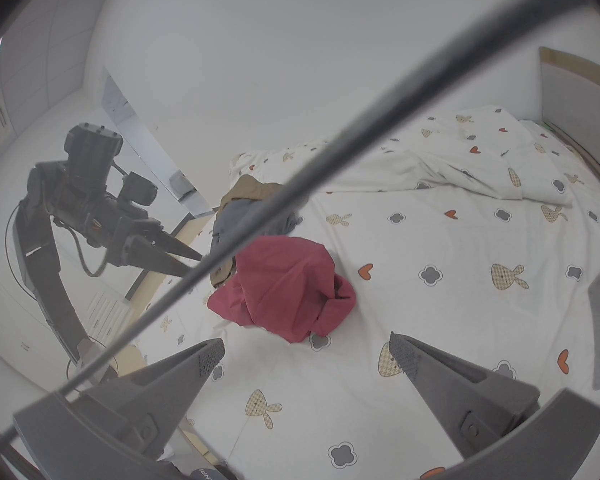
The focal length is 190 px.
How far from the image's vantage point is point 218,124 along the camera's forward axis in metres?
1.253

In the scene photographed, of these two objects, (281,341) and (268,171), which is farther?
(268,171)

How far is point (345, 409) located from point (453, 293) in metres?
0.283

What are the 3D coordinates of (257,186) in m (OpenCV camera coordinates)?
(-0.155, -0.197, 0.667)

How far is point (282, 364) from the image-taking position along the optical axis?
1.103 ft

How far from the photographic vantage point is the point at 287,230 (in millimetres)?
639

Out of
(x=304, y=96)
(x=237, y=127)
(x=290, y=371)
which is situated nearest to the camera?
(x=290, y=371)

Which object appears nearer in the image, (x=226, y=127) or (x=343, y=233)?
(x=343, y=233)

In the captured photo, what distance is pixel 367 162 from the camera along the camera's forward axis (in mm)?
597

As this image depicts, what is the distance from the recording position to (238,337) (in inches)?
16.91

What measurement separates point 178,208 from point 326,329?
347.3 centimetres

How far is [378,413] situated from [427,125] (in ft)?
3.185

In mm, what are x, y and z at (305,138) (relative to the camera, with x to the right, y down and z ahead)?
(33, -652, 1114)

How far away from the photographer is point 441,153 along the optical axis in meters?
0.451

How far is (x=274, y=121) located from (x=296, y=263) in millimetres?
1128

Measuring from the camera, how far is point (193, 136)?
1441 mm

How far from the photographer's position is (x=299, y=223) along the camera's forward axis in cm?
65.2

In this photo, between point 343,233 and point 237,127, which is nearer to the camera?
point 343,233

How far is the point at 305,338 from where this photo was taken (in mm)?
357

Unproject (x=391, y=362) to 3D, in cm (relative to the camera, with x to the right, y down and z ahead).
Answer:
(15.0, 20.3, 25.1)

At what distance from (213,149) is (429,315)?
6.000 ft

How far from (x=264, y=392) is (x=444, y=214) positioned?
591mm

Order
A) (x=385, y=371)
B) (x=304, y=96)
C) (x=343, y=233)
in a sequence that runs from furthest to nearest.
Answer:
(x=304, y=96), (x=343, y=233), (x=385, y=371)
